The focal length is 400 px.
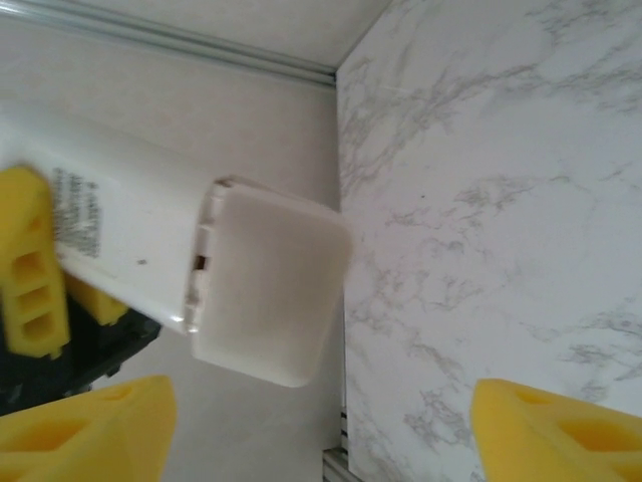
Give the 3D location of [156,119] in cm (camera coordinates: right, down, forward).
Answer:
(-28.0, -21.2, 67.1)

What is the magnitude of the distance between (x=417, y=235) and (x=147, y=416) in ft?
1.472

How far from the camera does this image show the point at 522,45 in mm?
366

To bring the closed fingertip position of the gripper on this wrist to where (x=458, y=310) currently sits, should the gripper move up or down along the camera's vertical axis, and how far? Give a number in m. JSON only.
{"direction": "down", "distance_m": 0.036}

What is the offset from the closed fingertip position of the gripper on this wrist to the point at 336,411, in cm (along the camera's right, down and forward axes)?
(2.8, 27.2, 63.4)

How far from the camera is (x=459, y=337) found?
42.1cm

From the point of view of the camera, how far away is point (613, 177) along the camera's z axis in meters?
0.287

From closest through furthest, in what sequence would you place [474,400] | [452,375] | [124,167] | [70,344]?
1. [474,400]
2. [124,167]
3. [70,344]
4. [452,375]

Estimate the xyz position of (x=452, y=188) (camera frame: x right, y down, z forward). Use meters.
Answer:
(0.148, -0.063, 0.443)

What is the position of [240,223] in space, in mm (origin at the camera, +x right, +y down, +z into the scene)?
(-21, -5, 101)

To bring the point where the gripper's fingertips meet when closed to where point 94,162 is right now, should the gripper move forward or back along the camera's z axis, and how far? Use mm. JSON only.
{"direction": "forward", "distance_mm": 22}

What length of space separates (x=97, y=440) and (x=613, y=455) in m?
0.080

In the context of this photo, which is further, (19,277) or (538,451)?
(19,277)

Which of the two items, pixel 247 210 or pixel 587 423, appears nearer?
pixel 587 423

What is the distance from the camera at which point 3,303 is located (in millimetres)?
121

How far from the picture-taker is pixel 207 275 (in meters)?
0.108

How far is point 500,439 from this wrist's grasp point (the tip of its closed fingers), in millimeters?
38

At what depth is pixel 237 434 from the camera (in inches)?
25.64

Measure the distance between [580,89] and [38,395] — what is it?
0.396 meters

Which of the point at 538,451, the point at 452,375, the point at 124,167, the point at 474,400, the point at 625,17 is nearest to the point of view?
the point at 538,451

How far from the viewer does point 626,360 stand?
10.76 inches

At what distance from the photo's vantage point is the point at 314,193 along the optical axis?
2.538 feet

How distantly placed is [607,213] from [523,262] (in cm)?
8.2

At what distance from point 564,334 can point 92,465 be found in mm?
345

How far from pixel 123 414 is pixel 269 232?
50mm

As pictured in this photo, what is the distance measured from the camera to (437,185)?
0.467m
